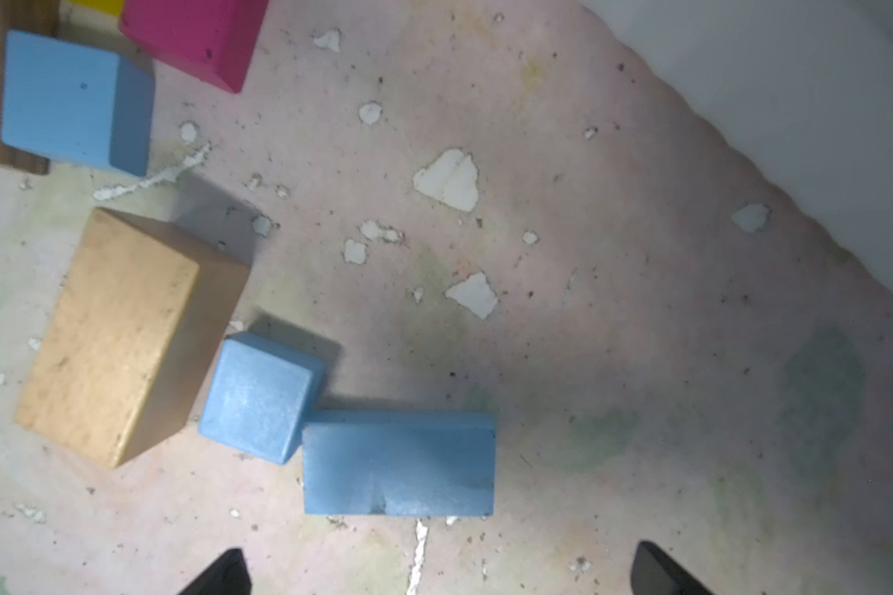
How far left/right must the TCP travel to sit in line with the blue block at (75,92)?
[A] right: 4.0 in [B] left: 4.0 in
[B]
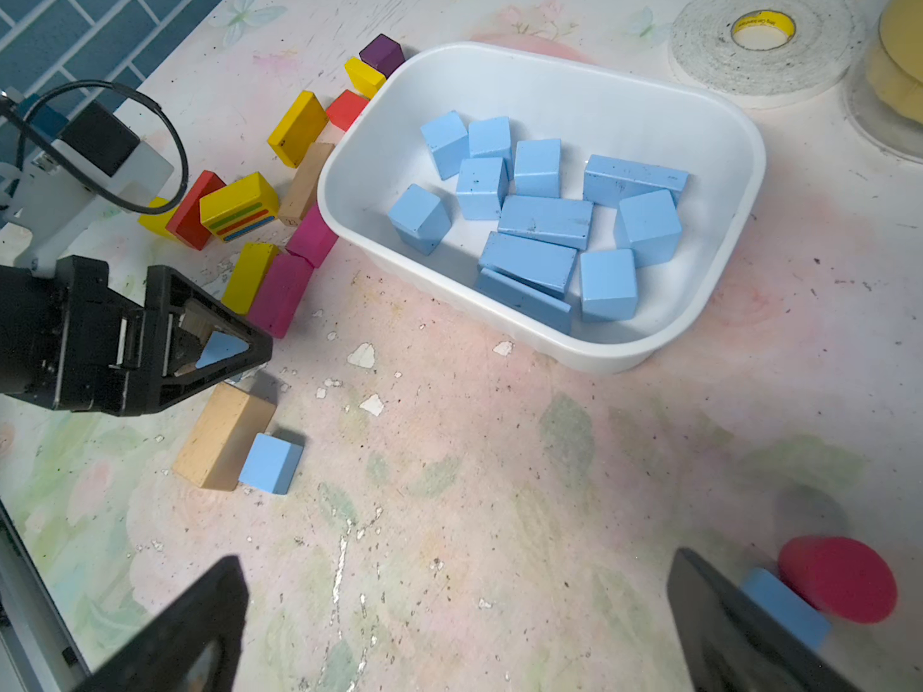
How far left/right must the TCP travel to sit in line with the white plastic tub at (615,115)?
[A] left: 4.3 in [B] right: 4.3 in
[B]
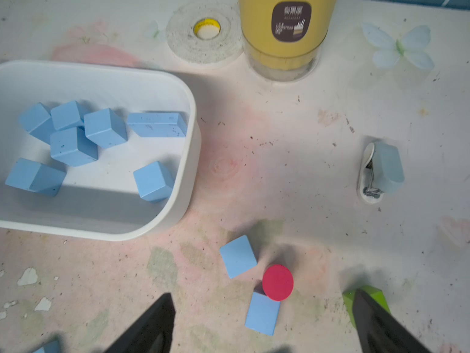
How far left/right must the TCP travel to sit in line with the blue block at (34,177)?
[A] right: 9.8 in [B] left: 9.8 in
[B]
